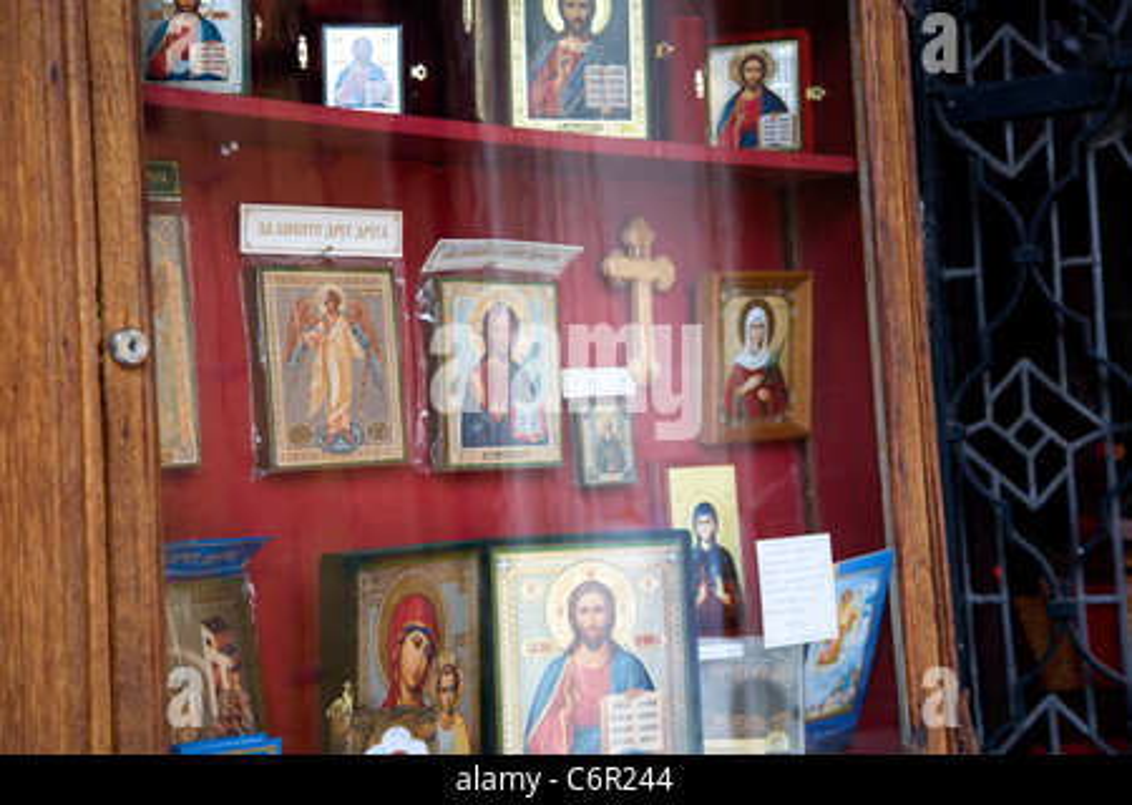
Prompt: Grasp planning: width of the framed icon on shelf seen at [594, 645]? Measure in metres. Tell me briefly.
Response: Close to 0.15 metres.

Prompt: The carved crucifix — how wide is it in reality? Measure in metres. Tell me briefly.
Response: Maybe 0.05 metres.

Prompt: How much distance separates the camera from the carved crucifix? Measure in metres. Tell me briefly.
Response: That's 1.78 metres.

